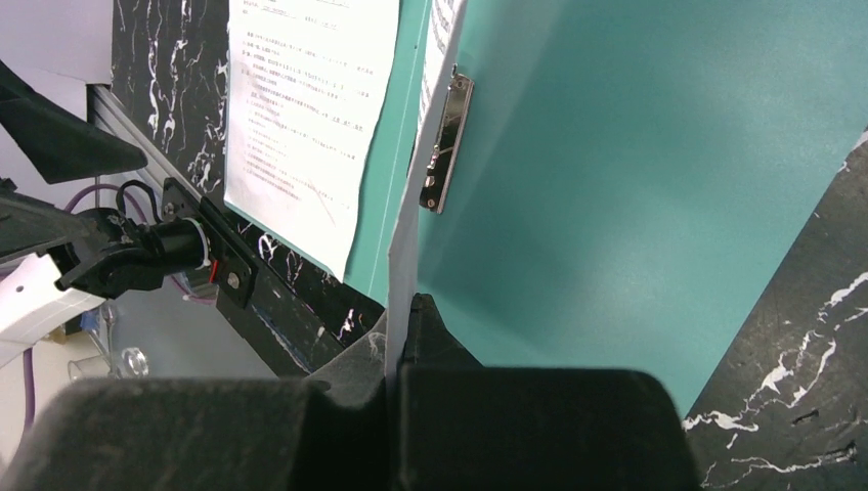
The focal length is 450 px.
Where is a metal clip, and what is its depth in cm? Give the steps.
Pixel: (441, 166)
Edges: (430, 210), (463, 75)
Apparent span = sqrt((463 - 430)**2 + (210 - 75)**2) = 139 px
Actual span ~ 9.8 cm
Depth = focal length * actual span / apparent span = 450 * 9.8 / 139 = 31.7 cm
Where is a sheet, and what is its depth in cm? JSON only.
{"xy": [311, 46], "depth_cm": 37.4}
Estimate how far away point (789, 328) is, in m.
0.228
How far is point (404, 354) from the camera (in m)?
0.093
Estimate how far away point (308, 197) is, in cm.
41.9
